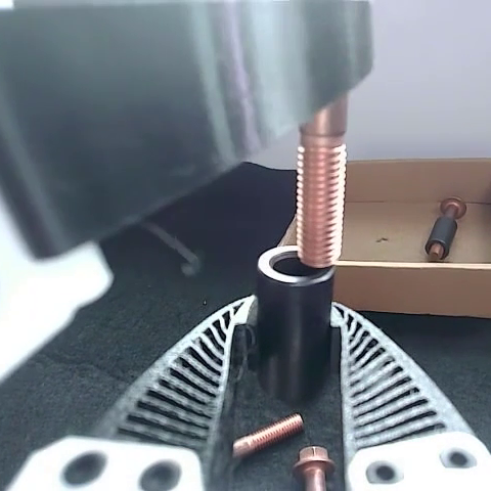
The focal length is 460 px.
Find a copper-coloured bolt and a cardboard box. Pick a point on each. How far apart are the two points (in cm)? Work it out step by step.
Copper-coloured bolt: at (313, 464), depth ~ 22.9 cm
Cardboard box: at (384, 275), depth ~ 29.6 cm
Offset in the image plane ~ 9.9 cm
Depth offset = 29.6 - 22.9 = 6.7 cm
Total distance = sqrt(offset in the image plane**2 + depth offset**2) = sqrt(9.9**2 + 6.7**2) = 12.0 cm
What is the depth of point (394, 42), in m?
0.42
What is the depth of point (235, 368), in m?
0.10
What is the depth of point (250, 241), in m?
0.43
